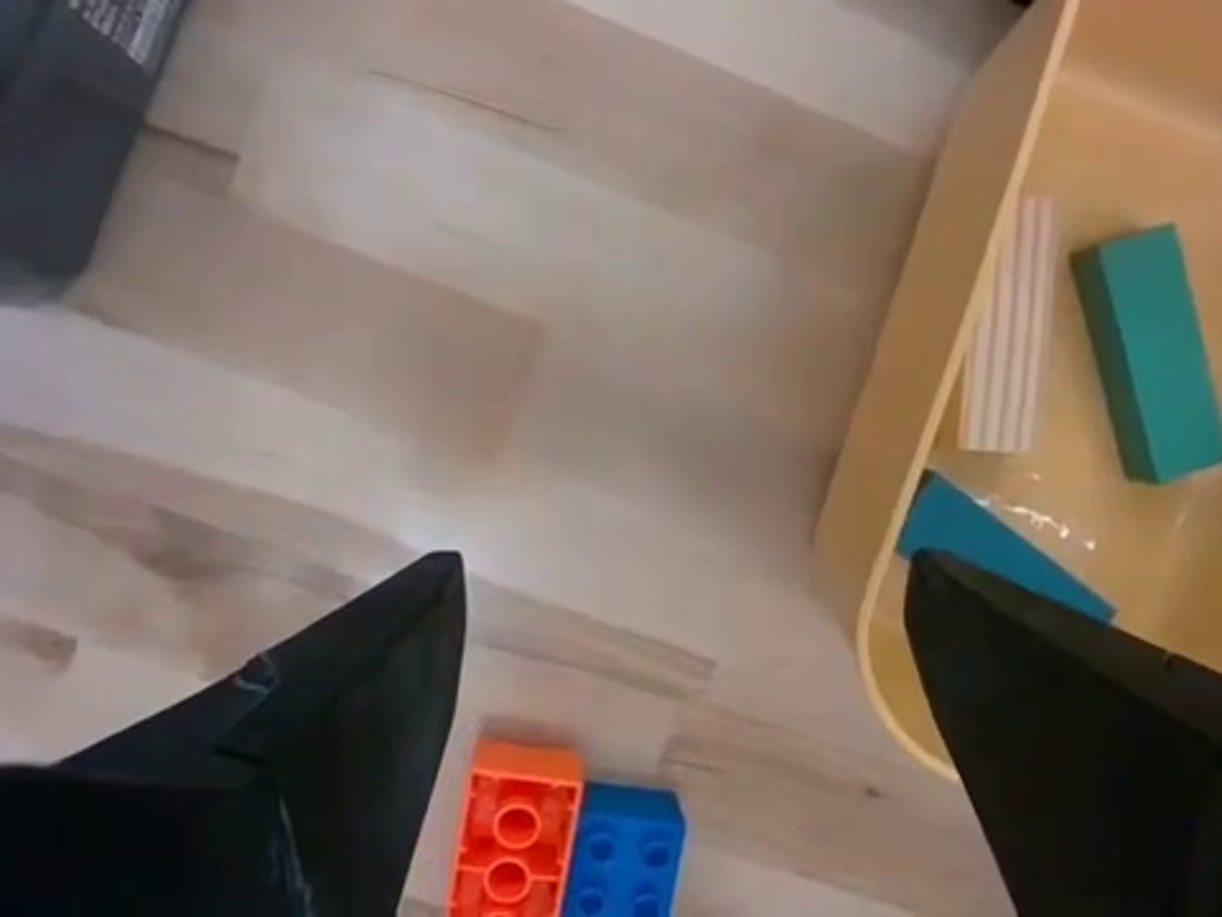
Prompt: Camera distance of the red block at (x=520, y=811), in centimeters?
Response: 23.4 centimeters or so.

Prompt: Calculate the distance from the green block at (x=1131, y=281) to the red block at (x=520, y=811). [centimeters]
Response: Just about 23.1 centimeters.

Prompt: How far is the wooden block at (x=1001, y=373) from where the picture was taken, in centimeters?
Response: That's 23.5 centimeters.

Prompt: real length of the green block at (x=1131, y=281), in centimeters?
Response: Around 7.2 centimeters long.

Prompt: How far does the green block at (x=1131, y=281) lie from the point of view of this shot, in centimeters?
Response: Estimated at 23.5 centimeters.

